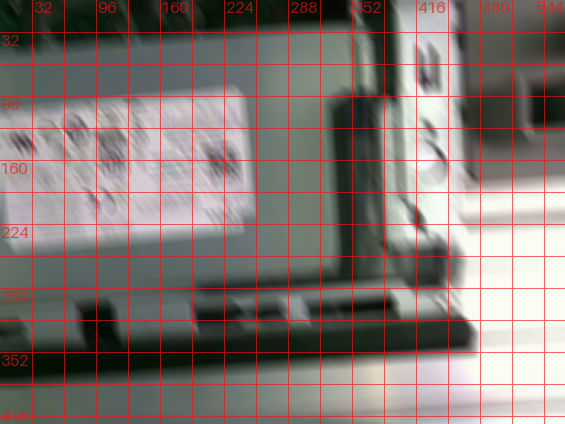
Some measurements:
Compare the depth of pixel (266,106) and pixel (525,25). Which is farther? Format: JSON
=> {"answer": "pixel (525,25)"}
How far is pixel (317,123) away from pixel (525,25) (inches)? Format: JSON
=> {"answer_in": 8.4}
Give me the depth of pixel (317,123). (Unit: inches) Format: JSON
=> {"answer_in": 8.7}
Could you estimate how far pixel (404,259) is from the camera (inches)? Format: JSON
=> {"answer_in": 8.3}
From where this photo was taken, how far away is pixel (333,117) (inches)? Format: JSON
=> {"answer_in": 8.6}
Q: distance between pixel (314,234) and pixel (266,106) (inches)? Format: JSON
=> {"answer_in": 1.7}
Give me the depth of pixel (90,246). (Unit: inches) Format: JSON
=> {"answer_in": 8.4}
